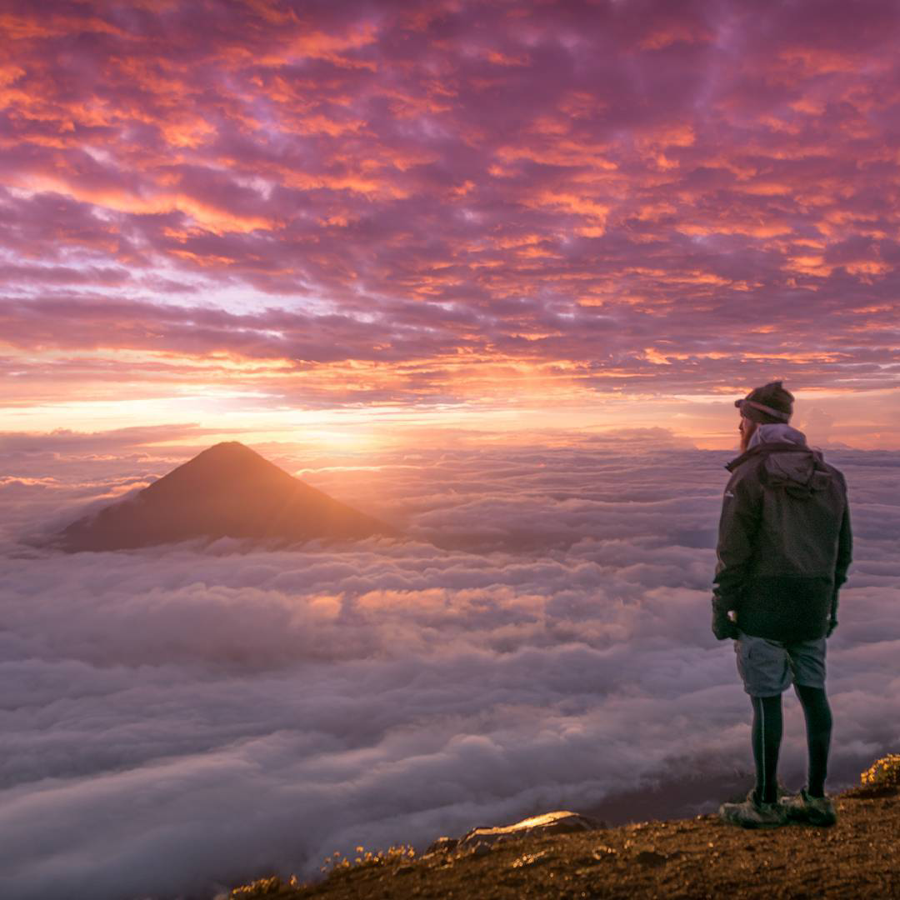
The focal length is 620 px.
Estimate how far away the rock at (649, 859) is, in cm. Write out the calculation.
Edges: (635, 858), (667, 859)
Physical span ≈ 23.5 cm
Apparent span = sqrt((667 - 635)^2 + (859 - 858)^2) = 32 px
Depth = focal length * physical span / apparent span = 620 * 23.5 / 32 = 455.3 cm
